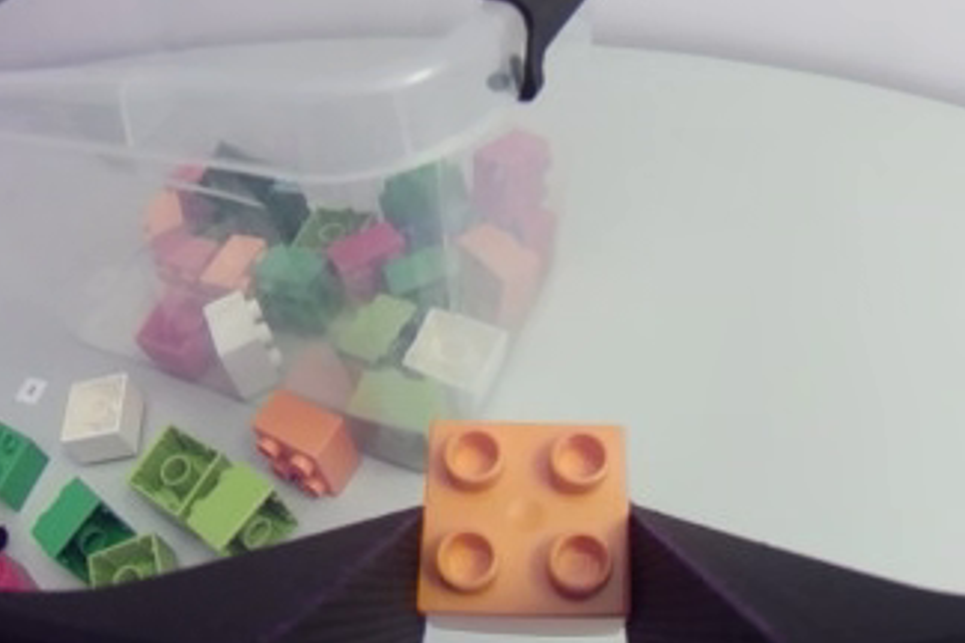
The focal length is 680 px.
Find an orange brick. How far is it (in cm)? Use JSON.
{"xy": [534, 519], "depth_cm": 9.5}
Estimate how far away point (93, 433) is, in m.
0.243
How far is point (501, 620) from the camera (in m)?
0.090
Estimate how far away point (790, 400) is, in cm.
27.6
